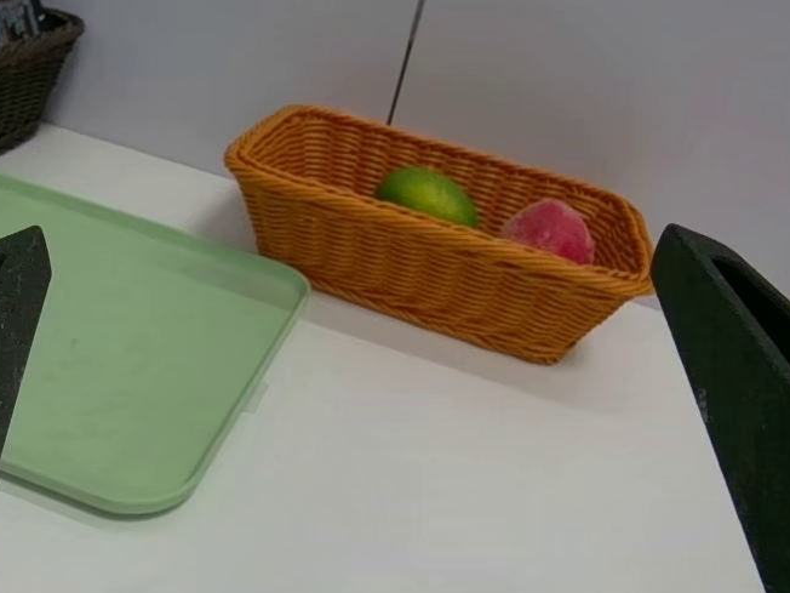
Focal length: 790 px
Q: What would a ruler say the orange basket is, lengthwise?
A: 25.7 cm.
